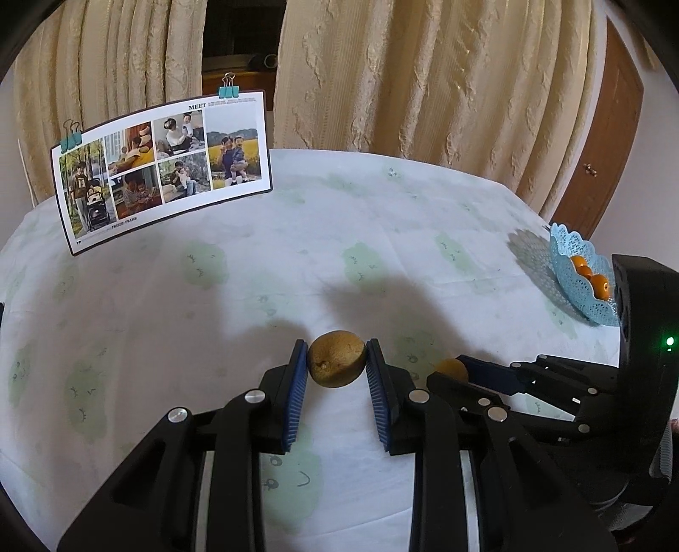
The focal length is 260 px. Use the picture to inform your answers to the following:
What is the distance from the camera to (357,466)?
123mm

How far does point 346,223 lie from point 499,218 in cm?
30.0

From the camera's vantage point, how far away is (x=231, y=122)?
26.1 centimetres

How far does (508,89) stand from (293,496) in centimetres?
101.8

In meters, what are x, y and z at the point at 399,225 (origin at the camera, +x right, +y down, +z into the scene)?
(0.077, -0.067, 0.312)

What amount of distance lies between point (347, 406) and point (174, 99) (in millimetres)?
630

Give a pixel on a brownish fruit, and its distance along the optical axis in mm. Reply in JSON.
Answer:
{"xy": [336, 359], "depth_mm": 108}

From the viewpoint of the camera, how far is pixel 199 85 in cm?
41.4

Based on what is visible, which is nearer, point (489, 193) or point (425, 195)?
point (425, 195)

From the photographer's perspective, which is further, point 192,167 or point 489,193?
point 489,193

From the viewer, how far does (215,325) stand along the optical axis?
17.9 centimetres

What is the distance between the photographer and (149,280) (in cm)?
19.6

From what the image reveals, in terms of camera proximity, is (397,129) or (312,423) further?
(397,129)

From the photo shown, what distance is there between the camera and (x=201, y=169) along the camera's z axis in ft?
0.88

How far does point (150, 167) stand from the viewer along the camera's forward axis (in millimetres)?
226

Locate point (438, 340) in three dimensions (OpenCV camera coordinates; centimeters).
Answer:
(8.3, 5.0, 19.8)

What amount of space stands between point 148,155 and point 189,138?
54 mm

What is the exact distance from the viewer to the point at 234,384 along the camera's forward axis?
0.15m
